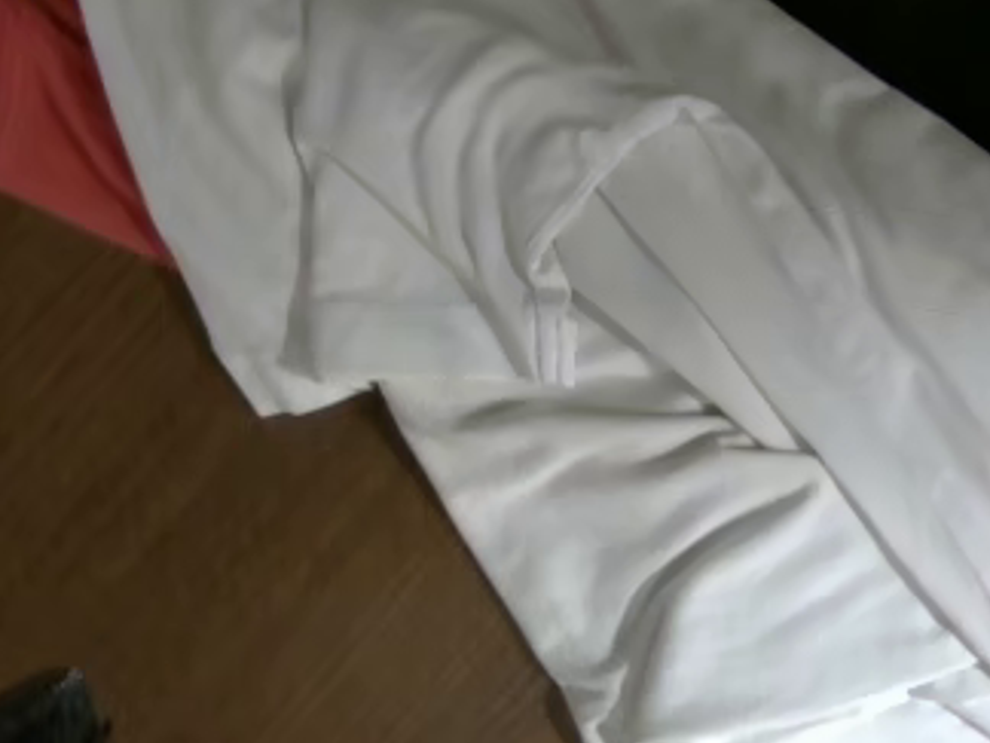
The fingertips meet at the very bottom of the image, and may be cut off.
Question: Fingertips: closer than 600 millimeters to the red garment at pixel (x=41, y=90)? (yes/no)
Answer: yes

Question: Fingertips: closer than 370 millimeters to the white garment at pixel (x=759, y=426)? (yes/no)
Answer: yes

